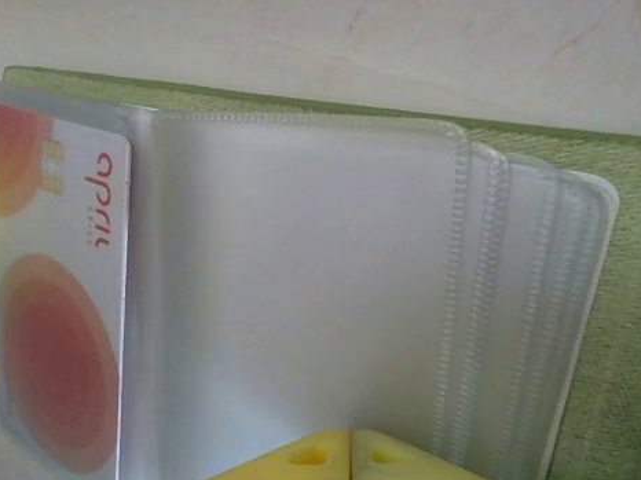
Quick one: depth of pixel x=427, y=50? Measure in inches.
Approx. 3.3 in.

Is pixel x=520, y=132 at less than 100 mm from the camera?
Yes.

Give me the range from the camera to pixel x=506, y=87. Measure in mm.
Approx. 77 mm.

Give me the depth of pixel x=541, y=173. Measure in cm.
Approx. 7.4 cm.

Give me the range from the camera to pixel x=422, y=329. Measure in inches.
Approx. 3.3 in.

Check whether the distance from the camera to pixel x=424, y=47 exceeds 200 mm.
No.

